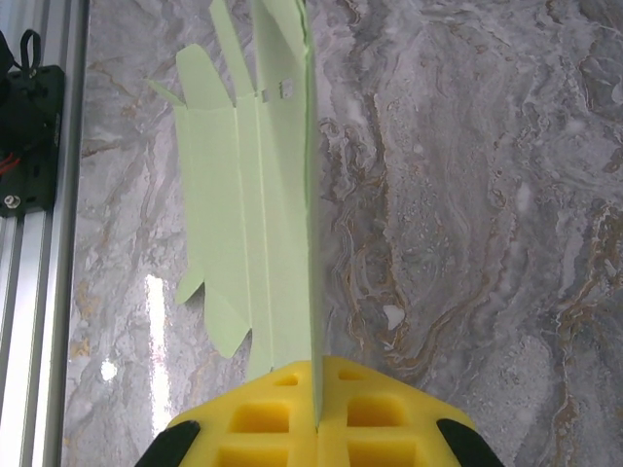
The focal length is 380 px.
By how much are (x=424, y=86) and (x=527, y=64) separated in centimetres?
12.5

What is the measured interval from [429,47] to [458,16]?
6.8cm

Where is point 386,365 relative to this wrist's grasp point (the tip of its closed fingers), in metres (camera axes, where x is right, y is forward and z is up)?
(0.062, 0.228, -0.076)

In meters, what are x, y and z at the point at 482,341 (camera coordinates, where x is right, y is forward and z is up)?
(0.146, 0.325, -0.093)

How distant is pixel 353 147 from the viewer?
1.336ft

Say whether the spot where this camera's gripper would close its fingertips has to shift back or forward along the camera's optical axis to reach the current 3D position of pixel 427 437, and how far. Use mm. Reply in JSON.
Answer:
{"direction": "back", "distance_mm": 35}

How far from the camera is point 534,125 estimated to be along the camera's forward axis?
407 mm

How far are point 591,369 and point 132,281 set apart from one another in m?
0.411

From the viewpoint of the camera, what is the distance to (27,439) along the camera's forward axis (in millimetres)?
312

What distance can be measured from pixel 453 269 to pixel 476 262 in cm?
2.3

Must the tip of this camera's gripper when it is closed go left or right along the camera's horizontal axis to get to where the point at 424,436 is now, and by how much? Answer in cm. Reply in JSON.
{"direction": "right", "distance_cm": 1.6}

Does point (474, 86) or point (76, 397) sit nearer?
point (76, 397)

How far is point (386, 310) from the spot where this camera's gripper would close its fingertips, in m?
0.256

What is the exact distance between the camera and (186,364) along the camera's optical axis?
0.329m

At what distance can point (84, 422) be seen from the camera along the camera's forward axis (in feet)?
1.031

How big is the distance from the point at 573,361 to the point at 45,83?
0.628 metres

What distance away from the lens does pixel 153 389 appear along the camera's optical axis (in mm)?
322

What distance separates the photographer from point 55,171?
41.3 cm

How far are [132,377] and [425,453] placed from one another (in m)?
0.335

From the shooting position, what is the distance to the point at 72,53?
0.484 metres

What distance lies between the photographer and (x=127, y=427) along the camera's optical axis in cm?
31.1

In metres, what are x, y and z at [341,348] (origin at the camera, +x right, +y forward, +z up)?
(0.025, 0.329, -0.099)

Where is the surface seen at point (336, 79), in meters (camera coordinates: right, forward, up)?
(0.028, 0.445, 0.182)

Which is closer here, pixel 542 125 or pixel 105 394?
pixel 105 394

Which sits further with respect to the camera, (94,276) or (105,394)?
(94,276)

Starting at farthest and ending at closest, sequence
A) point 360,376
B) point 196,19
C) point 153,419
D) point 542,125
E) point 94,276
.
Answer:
point 196,19 → point 542,125 → point 94,276 → point 153,419 → point 360,376

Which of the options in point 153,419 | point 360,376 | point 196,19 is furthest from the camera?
point 196,19
